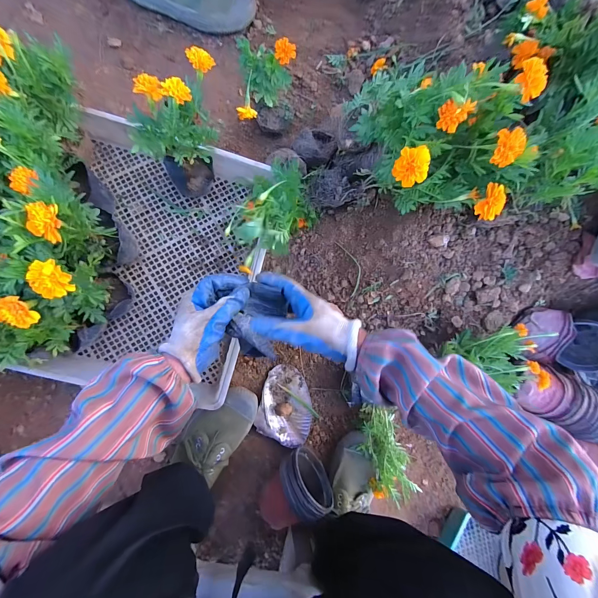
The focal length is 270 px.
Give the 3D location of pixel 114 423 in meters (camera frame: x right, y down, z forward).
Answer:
(-0.183, 0.124, 0.272)

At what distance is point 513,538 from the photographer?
216 mm

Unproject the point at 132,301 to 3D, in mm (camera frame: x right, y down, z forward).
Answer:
(-294, 4, 483)

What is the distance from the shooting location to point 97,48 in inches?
19.19

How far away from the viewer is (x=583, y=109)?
31.7 centimetres

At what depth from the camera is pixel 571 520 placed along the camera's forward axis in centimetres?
21.3

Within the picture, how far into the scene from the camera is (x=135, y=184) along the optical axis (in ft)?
1.599

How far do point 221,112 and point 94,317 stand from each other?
427 mm

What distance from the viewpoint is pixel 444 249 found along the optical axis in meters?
0.476

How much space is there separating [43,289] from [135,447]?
0.185 meters

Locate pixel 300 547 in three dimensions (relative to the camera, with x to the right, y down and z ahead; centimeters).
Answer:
(0.3, 41.4, 45.7)

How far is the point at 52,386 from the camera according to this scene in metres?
0.465

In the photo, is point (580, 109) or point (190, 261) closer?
point (580, 109)

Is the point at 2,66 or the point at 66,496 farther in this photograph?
the point at 2,66

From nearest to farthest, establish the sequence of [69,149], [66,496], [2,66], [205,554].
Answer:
[66,496] < [2,66] < [69,149] < [205,554]

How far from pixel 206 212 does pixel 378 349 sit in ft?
1.291

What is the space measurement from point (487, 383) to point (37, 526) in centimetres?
43.9

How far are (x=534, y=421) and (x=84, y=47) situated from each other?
84.7 centimetres

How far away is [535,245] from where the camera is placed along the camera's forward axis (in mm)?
477

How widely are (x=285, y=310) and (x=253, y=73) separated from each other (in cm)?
35.0

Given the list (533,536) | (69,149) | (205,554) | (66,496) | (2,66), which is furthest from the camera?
(205,554)

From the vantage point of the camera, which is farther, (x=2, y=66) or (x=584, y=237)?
(x=584, y=237)

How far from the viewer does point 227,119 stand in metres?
0.522
